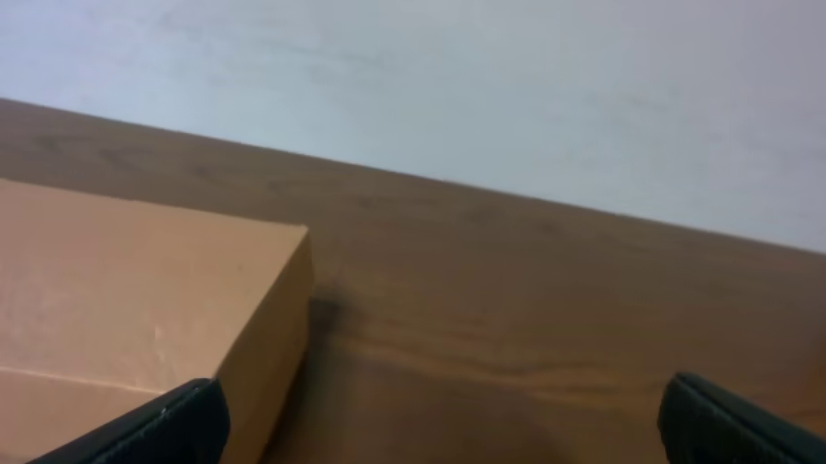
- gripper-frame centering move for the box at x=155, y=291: 126 mm left, then 29 mm down
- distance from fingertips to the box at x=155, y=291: 164 mm
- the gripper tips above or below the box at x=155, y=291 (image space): below
